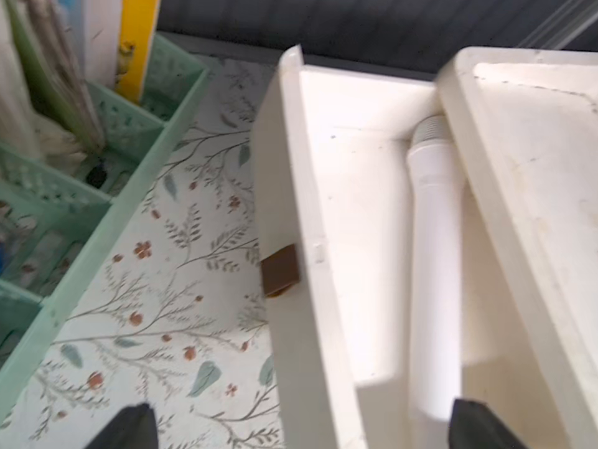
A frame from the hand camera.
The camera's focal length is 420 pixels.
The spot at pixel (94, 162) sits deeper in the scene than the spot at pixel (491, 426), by 32.0cm.
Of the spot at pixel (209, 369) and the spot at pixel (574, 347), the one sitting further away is the spot at pixel (209, 369).
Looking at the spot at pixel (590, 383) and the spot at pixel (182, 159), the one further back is the spot at pixel (182, 159).
